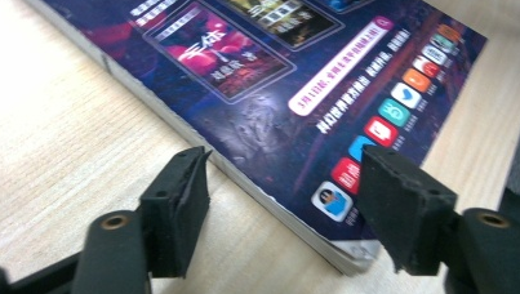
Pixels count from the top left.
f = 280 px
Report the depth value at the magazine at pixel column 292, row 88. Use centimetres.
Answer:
approx. 12.1 centimetres
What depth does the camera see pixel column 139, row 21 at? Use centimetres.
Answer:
approx. 12.9 centimetres
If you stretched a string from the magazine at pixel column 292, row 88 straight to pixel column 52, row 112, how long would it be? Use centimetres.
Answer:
approx. 10.2 centimetres
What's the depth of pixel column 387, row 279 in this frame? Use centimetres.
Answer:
approx. 10.7 centimetres
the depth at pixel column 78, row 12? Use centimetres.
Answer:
approx. 11.8 centimetres
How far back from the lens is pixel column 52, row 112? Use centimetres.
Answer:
approx. 11.7 centimetres
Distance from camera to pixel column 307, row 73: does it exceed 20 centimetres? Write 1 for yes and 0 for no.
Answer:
0
